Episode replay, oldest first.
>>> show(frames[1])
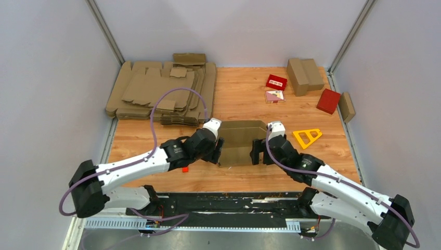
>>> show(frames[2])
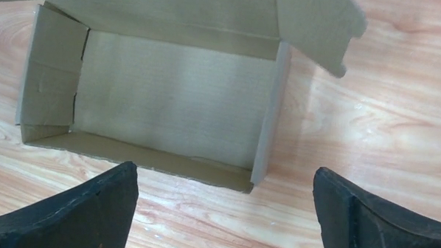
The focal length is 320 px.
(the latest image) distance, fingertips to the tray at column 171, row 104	0.125 metres.
